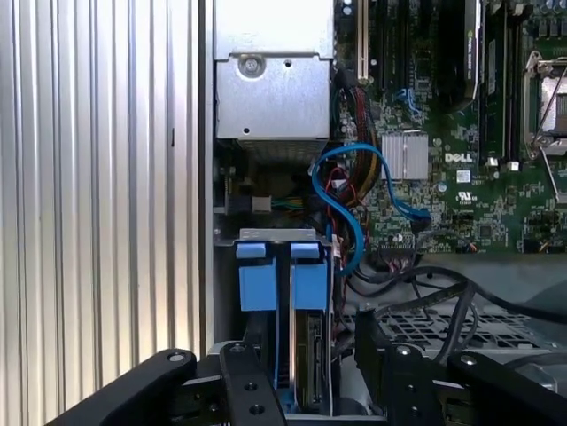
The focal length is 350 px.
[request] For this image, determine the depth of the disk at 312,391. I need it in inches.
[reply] approx. 8.3 in
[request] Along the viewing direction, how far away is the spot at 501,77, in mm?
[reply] approx. 312 mm
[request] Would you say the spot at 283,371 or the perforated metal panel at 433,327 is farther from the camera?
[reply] the perforated metal panel at 433,327
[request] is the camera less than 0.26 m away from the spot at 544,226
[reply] no
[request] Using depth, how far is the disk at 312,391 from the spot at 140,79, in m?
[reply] approx. 0.322 m
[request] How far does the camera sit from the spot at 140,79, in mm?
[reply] approx. 349 mm
